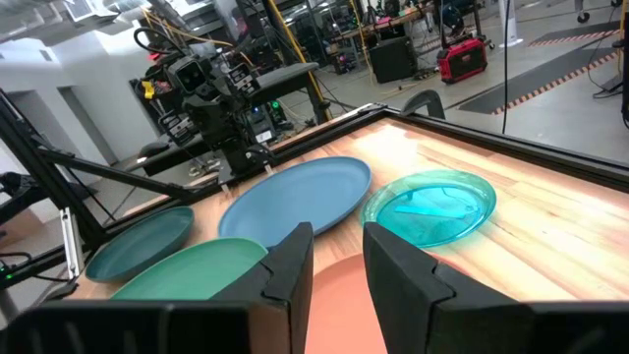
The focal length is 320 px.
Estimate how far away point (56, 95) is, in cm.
448.6
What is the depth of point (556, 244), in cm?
28.2
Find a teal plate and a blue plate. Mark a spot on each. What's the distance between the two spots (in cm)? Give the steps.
Teal plate: at (158, 235), depth ≈ 61.1 cm
Blue plate: at (313, 193), depth ≈ 53.7 cm
Offset across the image ≈ 30.9 cm
Depth offset = 61.1 − 53.7 = 7.4 cm
Total distance = √(offset across the image² + depth offset²) = √(30.9² + 7.4²) = 31.8 cm
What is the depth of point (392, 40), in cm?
411.3
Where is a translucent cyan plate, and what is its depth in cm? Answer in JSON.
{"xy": [433, 206], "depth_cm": 39.3}
